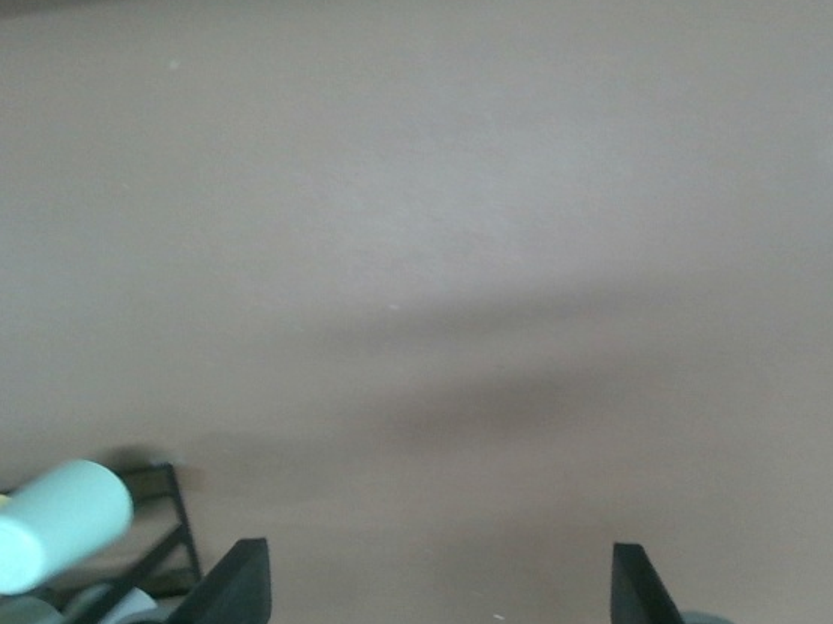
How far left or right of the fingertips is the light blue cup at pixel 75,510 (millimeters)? Should be 293 millimeters to the left.
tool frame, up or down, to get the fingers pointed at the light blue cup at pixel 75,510 Move down.
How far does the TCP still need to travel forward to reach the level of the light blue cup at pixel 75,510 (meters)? Approx. 0.261 meters.
